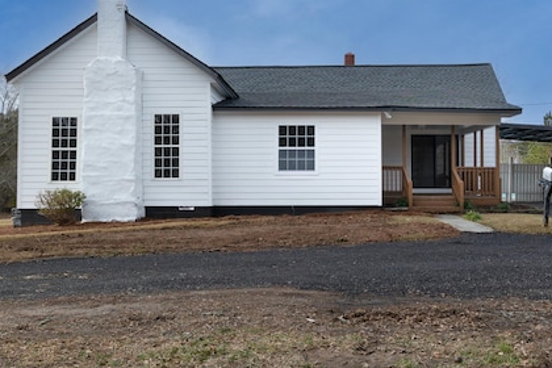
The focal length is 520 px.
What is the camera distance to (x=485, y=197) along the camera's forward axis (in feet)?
53.4

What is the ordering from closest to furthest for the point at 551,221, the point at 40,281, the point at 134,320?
the point at 134,320 < the point at 40,281 < the point at 551,221

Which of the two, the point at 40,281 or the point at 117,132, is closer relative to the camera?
the point at 40,281

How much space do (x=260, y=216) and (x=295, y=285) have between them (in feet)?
30.1

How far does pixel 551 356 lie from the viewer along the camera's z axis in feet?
11.7

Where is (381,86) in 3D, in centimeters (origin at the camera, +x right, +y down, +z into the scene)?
(398, -368, 1905)

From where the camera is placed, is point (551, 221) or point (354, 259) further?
point (551, 221)

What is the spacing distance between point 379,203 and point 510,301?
1038cm

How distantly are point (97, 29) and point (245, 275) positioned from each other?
34.9 ft

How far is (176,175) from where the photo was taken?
15.4 metres

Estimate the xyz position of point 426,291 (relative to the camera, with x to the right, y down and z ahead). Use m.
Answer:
(1.72, 1.22, 5.89)

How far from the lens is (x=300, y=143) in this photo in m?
15.8

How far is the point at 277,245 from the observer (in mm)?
10233

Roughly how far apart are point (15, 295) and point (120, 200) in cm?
854

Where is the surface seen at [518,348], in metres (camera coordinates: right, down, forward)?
(1.77, 1.20, 3.71)

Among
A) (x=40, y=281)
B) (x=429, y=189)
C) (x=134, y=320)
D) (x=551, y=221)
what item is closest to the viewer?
(x=134, y=320)

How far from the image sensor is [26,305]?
5849mm

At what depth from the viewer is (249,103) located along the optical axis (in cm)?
1603

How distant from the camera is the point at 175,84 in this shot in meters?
15.2

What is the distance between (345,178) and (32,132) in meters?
9.13

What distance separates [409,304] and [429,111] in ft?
39.0

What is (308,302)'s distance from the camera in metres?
5.41

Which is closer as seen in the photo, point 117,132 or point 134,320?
point 134,320
